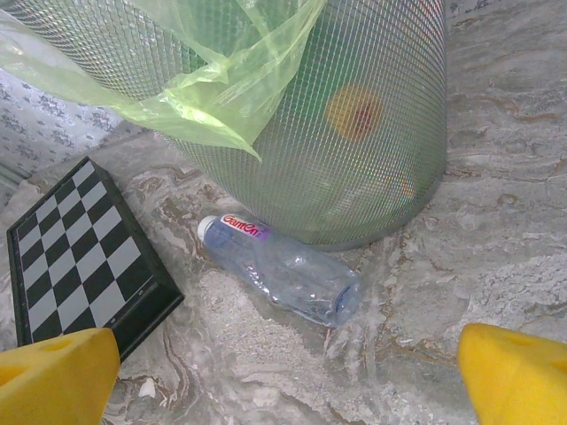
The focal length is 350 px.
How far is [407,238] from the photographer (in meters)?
0.305

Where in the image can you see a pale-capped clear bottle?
(279, 270)

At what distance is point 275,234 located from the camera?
31.2 cm

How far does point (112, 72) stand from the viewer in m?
0.156

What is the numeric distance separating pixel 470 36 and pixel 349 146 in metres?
0.305

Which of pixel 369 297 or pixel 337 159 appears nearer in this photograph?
pixel 337 159

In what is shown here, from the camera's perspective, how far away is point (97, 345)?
0.085 metres

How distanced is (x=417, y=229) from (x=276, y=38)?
0.225 m

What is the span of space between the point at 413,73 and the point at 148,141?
0.512m

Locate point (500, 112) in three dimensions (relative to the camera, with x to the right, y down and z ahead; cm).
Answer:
(20.8, -9.7, 33.1)

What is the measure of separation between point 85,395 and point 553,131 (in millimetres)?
373

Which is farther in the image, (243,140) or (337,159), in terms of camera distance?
(337,159)

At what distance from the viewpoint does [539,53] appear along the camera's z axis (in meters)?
0.346

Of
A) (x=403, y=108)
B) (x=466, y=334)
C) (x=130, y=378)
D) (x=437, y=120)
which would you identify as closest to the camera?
(x=466, y=334)

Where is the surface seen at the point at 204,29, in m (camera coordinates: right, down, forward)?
(-0.030, -0.068, 0.128)

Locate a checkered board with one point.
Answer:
(81, 257)

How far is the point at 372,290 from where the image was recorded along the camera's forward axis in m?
0.295

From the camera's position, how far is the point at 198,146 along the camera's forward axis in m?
0.216

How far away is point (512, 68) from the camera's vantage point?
1.152ft
